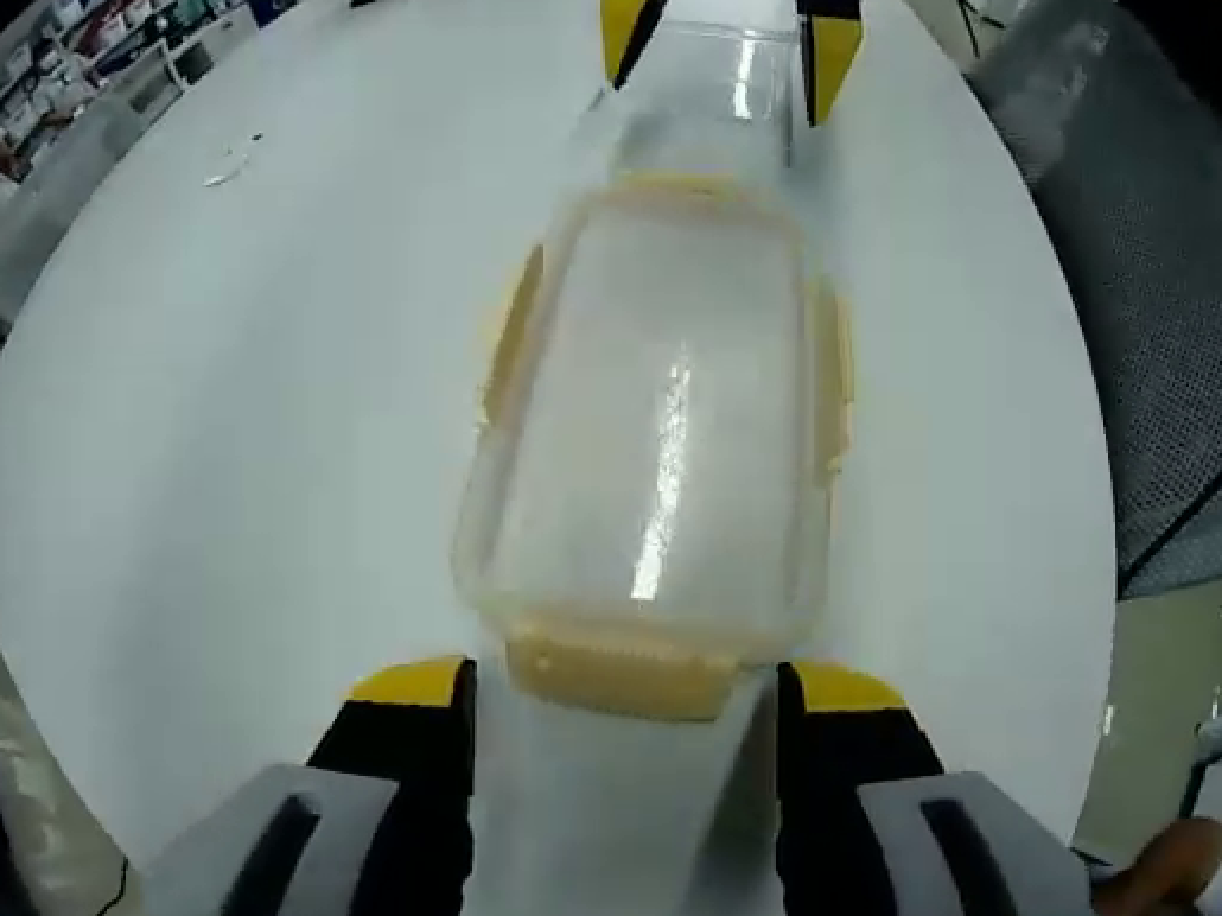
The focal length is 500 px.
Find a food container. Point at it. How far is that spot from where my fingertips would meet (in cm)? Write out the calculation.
Where the fingertips would meet: at (619, 626), depth ~ 12.4 cm
Food container: at (641, 544), depth ~ 14.7 cm
Forward = object depth - fingertip depth = 14.7 - 12.4 = 2.3 cm
Right of the fingertips ~ 0.6 cm
Down from the fingertips ~ -1.7 cm
Straight-line distance = sqrt(forward**2 + right**2 + down**2) = sqrt(2.3**2 + 0.6**2 + (-1.7)**2) = 2.9 cm
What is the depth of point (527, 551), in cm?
14.8
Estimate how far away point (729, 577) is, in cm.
14.2
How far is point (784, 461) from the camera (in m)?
0.156
